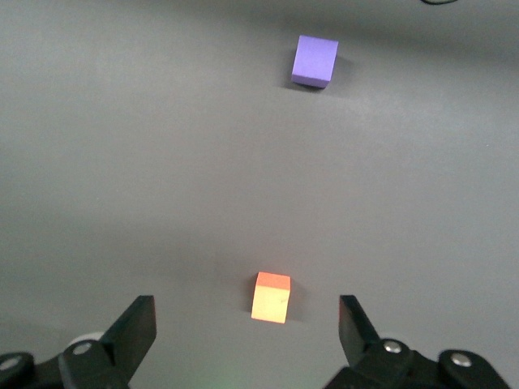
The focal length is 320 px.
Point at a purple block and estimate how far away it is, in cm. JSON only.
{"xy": [316, 53], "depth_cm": 48.6}
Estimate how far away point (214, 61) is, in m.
0.554
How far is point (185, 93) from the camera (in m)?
0.566
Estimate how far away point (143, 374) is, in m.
0.650
